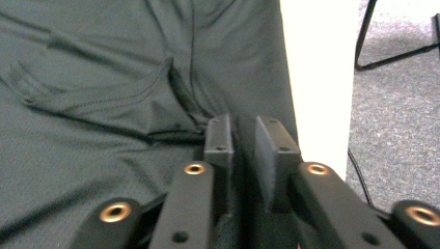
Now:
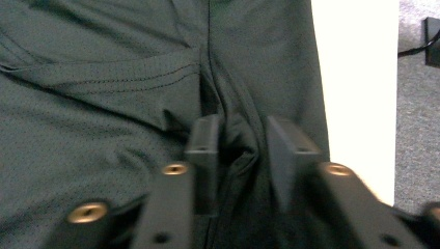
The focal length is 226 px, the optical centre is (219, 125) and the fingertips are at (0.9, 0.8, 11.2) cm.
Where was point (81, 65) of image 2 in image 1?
[86, 90]
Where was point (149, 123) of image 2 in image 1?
[141, 134]
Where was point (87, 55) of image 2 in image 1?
[91, 83]
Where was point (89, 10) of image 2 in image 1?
[93, 46]
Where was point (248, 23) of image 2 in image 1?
[226, 44]
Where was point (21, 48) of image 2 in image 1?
[39, 82]
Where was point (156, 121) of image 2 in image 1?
[147, 132]
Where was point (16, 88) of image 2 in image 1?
[33, 117]
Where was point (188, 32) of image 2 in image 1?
[174, 56]
